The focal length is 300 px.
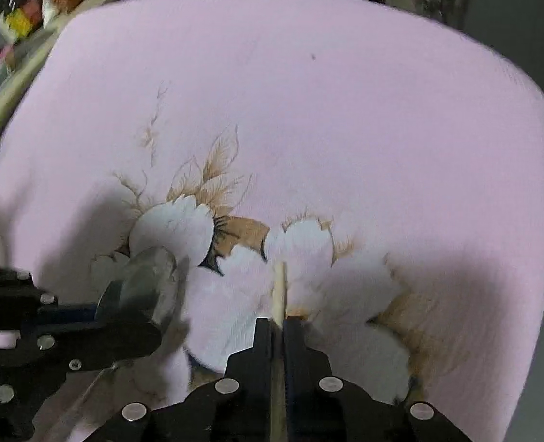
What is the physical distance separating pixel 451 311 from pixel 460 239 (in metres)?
0.03

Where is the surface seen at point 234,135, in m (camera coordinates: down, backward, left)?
(-0.050, -0.167, 0.022)

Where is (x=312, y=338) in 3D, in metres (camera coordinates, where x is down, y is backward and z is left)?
(0.049, -0.118, -0.017)

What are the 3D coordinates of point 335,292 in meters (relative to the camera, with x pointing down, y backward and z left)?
(0.031, -0.124, -0.027)

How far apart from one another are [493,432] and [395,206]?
12.1 centimetres

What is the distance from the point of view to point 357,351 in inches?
4.38

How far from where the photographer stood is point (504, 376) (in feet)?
0.29

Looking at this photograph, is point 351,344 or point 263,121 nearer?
point 351,344

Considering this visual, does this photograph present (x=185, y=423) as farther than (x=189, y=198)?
No

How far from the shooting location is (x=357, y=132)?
14.9 cm

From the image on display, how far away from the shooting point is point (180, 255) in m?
0.15

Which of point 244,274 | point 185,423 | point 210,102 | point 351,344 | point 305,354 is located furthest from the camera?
point 210,102

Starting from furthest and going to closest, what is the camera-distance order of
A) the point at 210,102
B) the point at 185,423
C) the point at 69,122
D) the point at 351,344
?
1. the point at 69,122
2. the point at 210,102
3. the point at 351,344
4. the point at 185,423

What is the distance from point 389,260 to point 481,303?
4.9 centimetres

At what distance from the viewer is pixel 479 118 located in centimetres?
13.4

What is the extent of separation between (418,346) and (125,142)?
0.698 feet

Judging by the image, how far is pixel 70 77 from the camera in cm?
22.2

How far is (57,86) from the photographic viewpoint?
0.22m

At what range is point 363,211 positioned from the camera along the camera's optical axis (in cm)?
13.5

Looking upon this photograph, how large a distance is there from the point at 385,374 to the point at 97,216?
185 mm

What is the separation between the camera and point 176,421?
0.06 metres

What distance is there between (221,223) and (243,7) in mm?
177

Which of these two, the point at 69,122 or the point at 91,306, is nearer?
the point at 91,306
